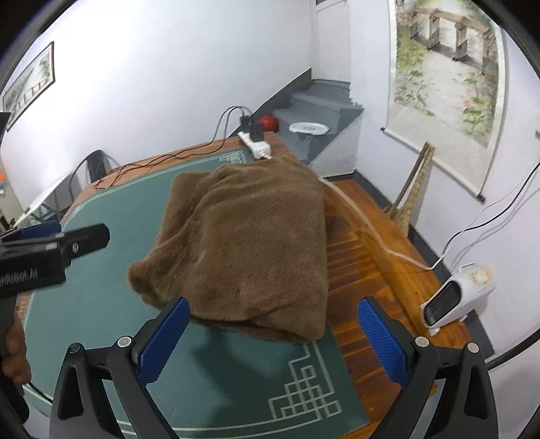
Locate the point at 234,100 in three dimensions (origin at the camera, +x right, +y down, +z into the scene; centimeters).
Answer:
(-37.2, -133.8, 168.1)

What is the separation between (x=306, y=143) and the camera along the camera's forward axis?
4.486 feet

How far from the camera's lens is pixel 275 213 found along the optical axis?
0.890ft

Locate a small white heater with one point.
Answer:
(456, 294)

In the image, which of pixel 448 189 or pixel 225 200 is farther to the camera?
pixel 448 189

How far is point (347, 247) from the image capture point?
1.156 ft

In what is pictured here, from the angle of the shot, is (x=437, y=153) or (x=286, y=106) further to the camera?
(x=286, y=106)

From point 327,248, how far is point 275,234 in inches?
5.49

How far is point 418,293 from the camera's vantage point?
582mm

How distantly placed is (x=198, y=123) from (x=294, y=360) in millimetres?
2125

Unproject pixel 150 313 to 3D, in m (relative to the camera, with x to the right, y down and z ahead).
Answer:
(-0.193, 0.119, 0.272)

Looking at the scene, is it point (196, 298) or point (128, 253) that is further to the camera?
point (128, 253)

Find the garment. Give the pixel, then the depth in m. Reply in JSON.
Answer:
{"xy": [243, 243], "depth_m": 0.248}

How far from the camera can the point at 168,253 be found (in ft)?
0.789

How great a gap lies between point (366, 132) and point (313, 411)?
154.9cm

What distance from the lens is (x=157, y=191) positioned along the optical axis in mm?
531

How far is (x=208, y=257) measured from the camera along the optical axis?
241 mm

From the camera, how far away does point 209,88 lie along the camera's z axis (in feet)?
5.000

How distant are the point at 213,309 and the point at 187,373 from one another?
0.107 m
